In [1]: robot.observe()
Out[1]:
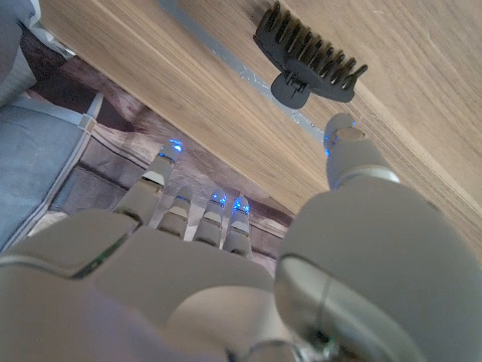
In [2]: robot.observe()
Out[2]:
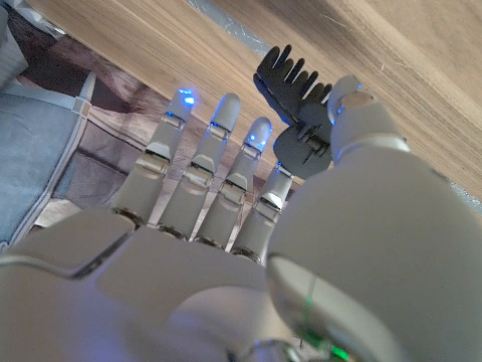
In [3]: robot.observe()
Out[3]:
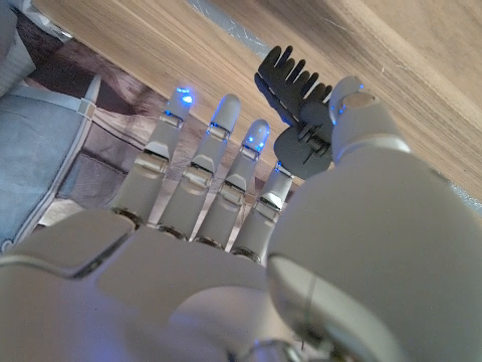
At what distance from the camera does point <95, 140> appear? The distance between the lens and point <95, 140> is 42.8 cm.
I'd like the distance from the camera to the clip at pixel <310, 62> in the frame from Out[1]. Measured from the camera, the clip at pixel <310, 62> in the frame from Out[1] is 21.8 cm away.
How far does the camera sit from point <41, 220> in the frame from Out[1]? The range from the camera to point <41, 220> in the frame from Out[1] is 38.0 cm.
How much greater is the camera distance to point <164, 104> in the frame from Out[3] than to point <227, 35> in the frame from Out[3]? The additional distance from the camera to point <164, 104> in the frame from Out[3], beyond point <227, 35> in the frame from Out[3], is 20.5 cm.
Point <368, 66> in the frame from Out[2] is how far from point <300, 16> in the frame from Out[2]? Point <300, 16> in the frame from Out[2] and point <368, 66> in the frame from Out[2] sit about 7.4 cm from each other.
